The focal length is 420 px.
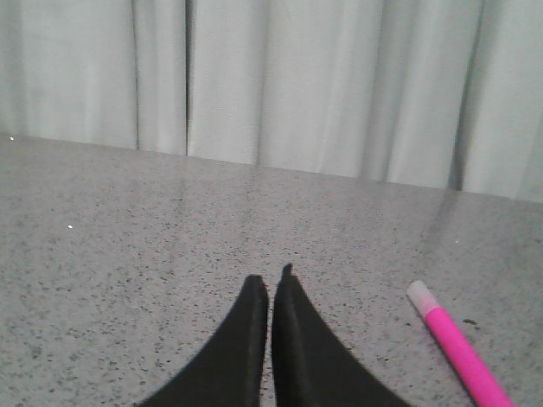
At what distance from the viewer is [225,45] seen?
0.563 m

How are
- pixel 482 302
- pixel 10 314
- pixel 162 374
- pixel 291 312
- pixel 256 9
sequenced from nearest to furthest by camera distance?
1. pixel 291 312
2. pixel 162 374
3. pixel 10 314
4. pixel 482 302
5. pixel 256 9

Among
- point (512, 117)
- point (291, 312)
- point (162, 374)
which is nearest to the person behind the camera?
point (291, 312)

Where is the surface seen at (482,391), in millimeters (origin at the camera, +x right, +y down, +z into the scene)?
(115, 102, 239)

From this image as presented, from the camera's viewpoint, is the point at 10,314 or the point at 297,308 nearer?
the point at 297,308

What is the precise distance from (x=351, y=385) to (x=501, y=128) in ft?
2.118

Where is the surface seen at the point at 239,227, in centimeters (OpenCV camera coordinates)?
(-3.2, 2.4, 42.5)

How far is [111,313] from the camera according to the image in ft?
0.914

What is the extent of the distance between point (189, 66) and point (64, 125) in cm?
20.6

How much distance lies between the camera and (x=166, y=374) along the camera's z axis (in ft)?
0.775

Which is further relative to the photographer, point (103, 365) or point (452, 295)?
point (452, 295)

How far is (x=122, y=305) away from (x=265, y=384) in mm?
112

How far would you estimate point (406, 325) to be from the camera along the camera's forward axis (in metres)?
0.306

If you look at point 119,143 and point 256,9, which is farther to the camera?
point 119,143

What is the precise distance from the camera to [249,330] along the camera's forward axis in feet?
0.279

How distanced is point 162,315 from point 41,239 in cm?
14.8

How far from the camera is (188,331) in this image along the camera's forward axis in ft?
0.890

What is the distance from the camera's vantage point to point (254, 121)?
24.32 inches

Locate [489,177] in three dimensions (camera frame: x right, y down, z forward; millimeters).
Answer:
(327, -39, 642)

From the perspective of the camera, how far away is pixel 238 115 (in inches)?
23.84

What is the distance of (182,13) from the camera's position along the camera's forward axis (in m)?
0.554

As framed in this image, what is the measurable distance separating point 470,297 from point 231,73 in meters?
0.404

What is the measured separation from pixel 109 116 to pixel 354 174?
0.366 metres
